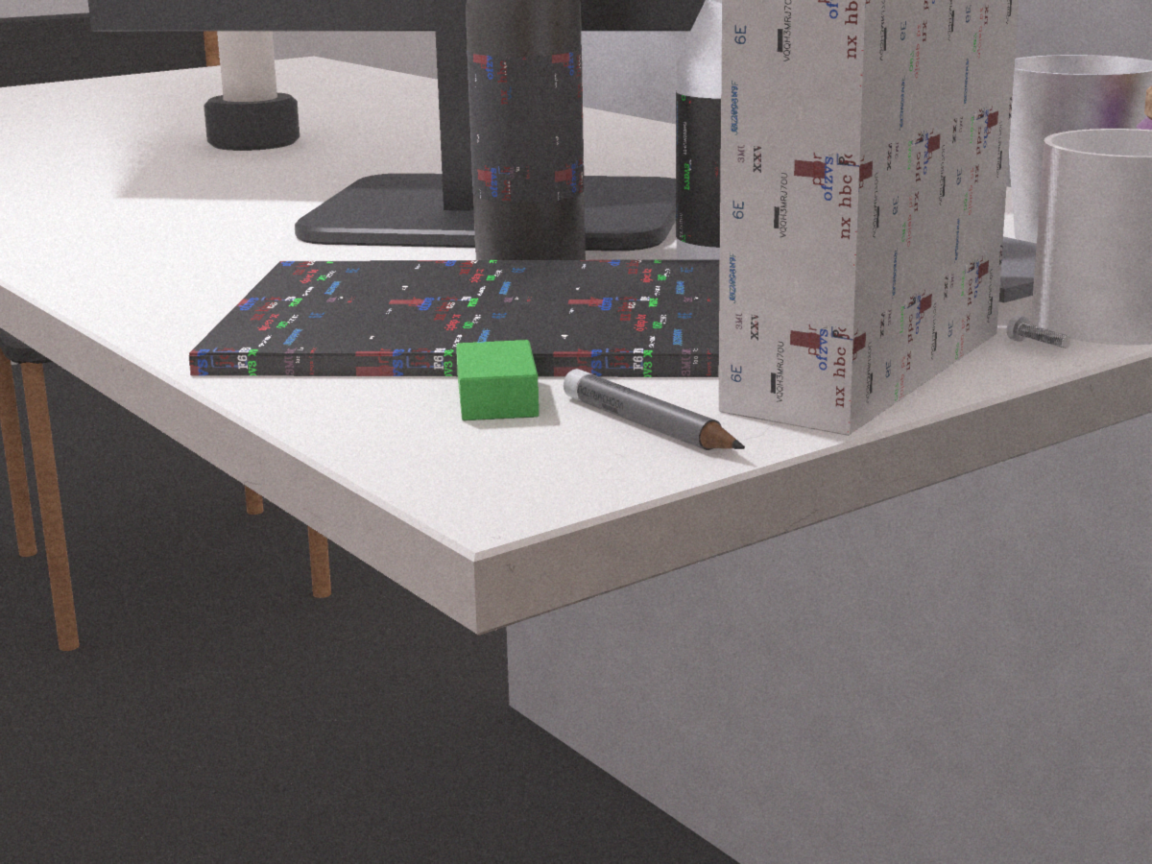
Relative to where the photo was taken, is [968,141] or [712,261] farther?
[712,261]

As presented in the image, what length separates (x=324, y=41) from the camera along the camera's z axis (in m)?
3.861

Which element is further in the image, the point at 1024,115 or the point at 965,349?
the point at 1024,115

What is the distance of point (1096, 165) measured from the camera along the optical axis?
739mm

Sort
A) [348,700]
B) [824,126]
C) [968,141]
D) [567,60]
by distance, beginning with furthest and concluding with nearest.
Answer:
[348,700]
[567,60]
[968,141]
[824,126]

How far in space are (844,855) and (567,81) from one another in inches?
43.44

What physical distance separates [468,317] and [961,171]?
0.232 metres

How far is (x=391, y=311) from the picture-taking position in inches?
31.41

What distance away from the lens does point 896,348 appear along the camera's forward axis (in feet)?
2.218

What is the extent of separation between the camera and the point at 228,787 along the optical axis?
6.786 ft

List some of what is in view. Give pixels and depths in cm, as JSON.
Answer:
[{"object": "bolt", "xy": [1026, 330], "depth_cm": 76.0}, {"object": "block", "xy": [497, 380], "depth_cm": 67.3}]

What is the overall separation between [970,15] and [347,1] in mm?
448

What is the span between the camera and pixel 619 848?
6.327 ft

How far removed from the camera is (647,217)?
982 mm

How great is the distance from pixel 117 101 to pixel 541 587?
3.622 ft

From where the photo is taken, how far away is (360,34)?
389.3 cm

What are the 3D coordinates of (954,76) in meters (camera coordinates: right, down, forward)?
(0.152, -0.143, 0.680)

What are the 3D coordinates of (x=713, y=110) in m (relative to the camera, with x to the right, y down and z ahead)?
(0.070, -0.164, 0.863)
